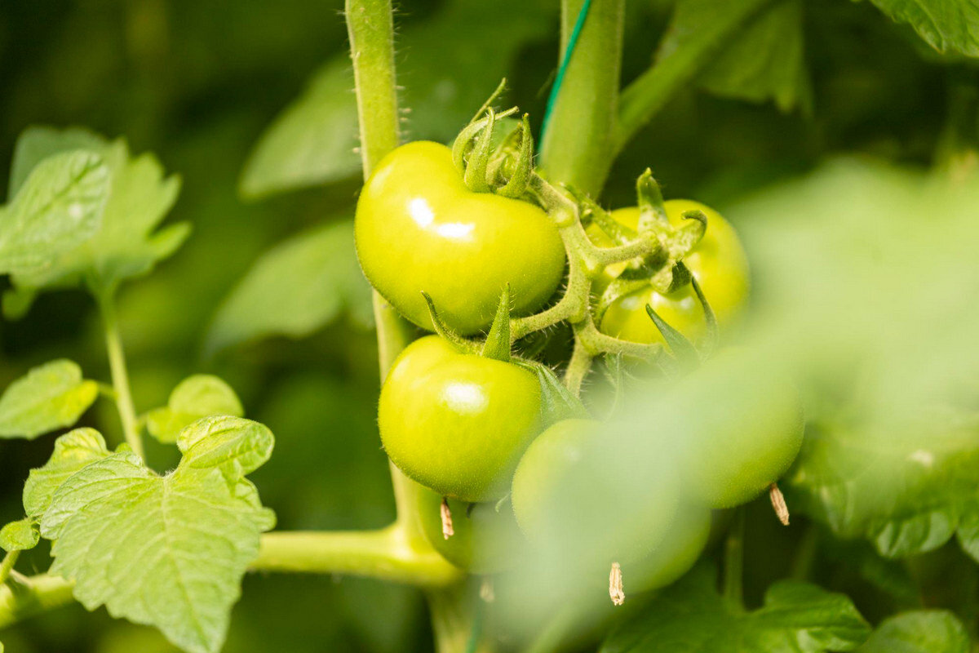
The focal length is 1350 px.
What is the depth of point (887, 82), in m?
0.60
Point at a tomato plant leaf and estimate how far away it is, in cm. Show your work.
Position in the image: (294, 289)
Opposite edges: (206, 339), (356, 258)
Size in the image = sqrt((356 - 206)**2 + (339 - 258)**2) = 170 px
Physical size ~ 7.1 cm
Distance from the camera = focal length * physical size / size in the image = 1350 * 7.1 / 170 = 56.4 cm
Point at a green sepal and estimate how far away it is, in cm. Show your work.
Position in the image: (519, 162)
Opposite edges: (511, 197), (528, 116)
Size in the image = sqrt((528 - 511)**2 + (197 - 116)**2) = 83 px
Physical size ~ 2.2 cm
Distance from the camera = focal length * physical size / size in the image = 1350 * 2.2 / 83 = 35.8 cm
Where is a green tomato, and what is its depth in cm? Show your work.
Position in the image: (452, 243)
Opposite edges: (361, 196), (552, 294)
Size in the image = sqrt((552 - 361)**2 + (294 - 196)**2) = 215 px
Physical size ~ 5.9 cm
Distance from the camera = focal length * physical size / size in the image = 1350 * 5.9 / 215 = 37.0 cm
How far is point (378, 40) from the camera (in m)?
0.40
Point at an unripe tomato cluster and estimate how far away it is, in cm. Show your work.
Position in the image: (508, 404)
Opposite edges: (363, 189), (708, 521)
Size in the image = sqrt((708 - 363)**2 + (521 - 189)**2) = 479 px
Physical size ~ 12.9 cm
Distance from the camera = focal length * physical size / size in the image = 1350 * 12.9 / 479 = 36.4 cm
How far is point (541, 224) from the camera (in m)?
0.37
